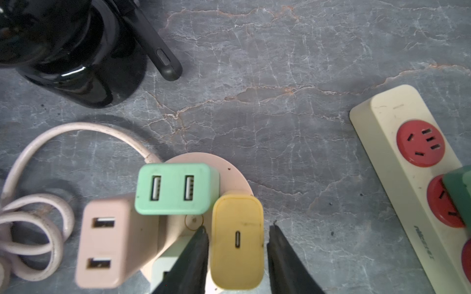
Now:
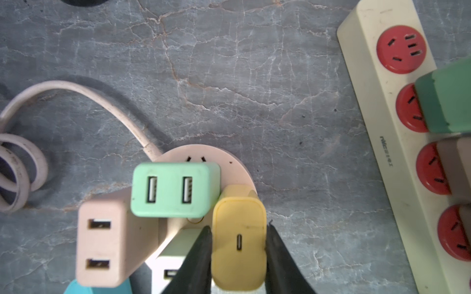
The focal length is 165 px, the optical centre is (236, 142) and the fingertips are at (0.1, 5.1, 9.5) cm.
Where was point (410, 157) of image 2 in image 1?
[454, 256]
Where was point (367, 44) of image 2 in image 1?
[387, 140]
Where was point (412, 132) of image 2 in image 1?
[449, 228]
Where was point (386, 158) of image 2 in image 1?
[425, 249]
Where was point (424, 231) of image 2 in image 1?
out of view
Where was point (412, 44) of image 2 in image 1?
[430, 138]
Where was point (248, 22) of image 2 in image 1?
[264, 112]
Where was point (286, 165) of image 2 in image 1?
[320, 261]
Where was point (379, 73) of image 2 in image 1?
[405, 167]
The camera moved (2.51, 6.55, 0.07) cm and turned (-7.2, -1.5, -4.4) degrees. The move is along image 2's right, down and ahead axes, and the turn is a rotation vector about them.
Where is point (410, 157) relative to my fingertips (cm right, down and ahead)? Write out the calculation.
Same point in image 1: (454, 256)
Lens distortion: small
With the camera's turn undone = (454, 256) rotated by (7.2, 1.5, 4.4) degrees = (439, 246)
Disparity in y = 246 - 157 = 89 px
Pixels from centre = 246 - 142 = 104 px
Depth = (focal length × move down - pixels from centre × move ahead) / disparity = (165 × 6.55 - 104 × 0.07) / 89 = (1080.75 - 7.28) / 89 = 1073.47 / 89 = 12.1 cm
Right of the camera = (x - centre x) × depth / focal length = (410 - 236) × 12.1 / 165 = 12.8 cm
Down from the camera = (y - centre y) × depth / focal length = (157 - 142) × 12.1 / 165 = 1.1 cm
From the fingertips = (right, down, depth) - fingertips = (12.8, 1.1, 12.1) - (0.1, 5.1, 9.5) = (12.7, -4.0, 2.6) cm
Would the fingertips close on that exact spot? no
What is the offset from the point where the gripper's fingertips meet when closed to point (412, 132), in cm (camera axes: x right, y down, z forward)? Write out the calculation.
Same point in image 1: (449, 228)
Lens distortion: small
With the camera's turn undone = (449, 228) rotated by (7.2, 1.5, 4.4) degrees = (441, 221)
Disparity in y = 221 - 132 = 89 px
Pixels from centre = 221 - 142 = 79 px
Depth = (focal length × move down - pixels from centre × move ahead) / disparity = (165 × 6.55 - 79 × 0.07) / 89 = (1080.75 - 5.53) / 89 = 1075.22 / 89 = 12.1 cm
Right of the camera = (x - centre x) × depth / focal length = (412 - 236) × 12.1 / 165 = 12.9 cm
Down from the camera = (y - centre y) × depth / focal length = (132 - 142) × 12.1 / 165 = -0.7 cm
From the fingertips = (right, down, depth) - fingertips = (12.9, -0.7, 12.1) - (0.1, 5.1, 9.5) = (12.8, -5.8, 2.6) cm
Would the fingertips close on that exact spot? no
